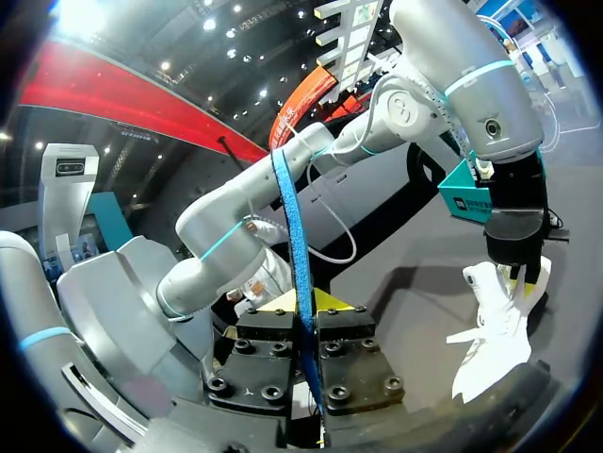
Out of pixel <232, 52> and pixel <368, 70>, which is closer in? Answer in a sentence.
Between pixel <232, 52> and pixel <368, 70>, the one that comes first in depth is pixel <232, 52>.
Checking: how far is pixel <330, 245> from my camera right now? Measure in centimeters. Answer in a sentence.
The distance between the camera and pixel <330, 245> comes out to 273 cm.
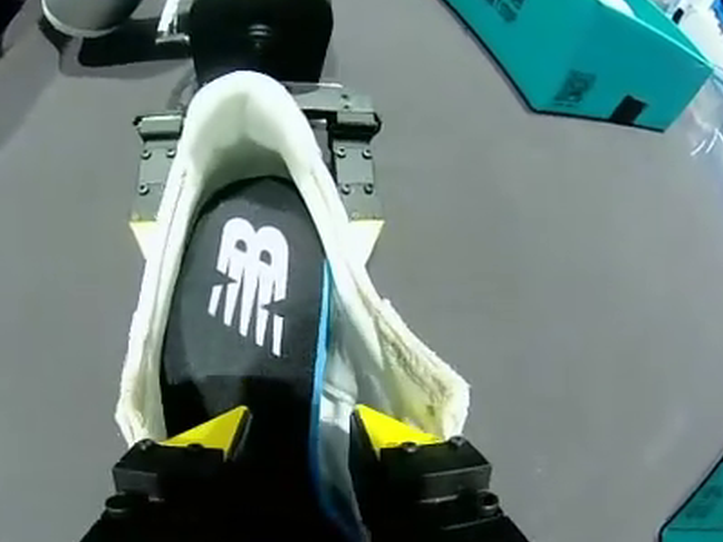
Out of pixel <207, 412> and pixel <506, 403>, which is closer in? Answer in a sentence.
Between pixel <207, 412> and pixel <506, 403>, the one that comes first in depth is pixel <207, 412>.
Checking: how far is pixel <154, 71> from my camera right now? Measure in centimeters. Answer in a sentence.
The distance between the camera and pixel <154, 71> comes out to 27 cm.
